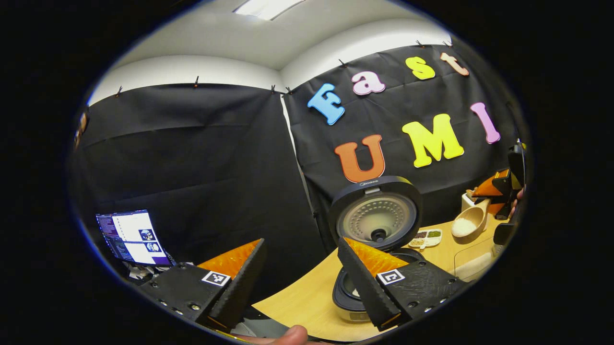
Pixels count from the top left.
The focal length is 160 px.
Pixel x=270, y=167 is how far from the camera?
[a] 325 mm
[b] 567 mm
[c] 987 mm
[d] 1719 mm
c
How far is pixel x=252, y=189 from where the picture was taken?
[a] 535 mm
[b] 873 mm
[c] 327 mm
b
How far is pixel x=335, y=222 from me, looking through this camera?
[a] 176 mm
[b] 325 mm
b
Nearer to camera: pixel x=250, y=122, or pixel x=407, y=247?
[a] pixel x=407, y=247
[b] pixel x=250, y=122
a
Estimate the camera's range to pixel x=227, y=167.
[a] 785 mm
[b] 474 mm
a
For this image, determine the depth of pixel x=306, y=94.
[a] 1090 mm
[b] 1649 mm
a
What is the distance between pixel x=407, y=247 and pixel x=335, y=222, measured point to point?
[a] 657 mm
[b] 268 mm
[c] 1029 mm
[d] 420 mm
d
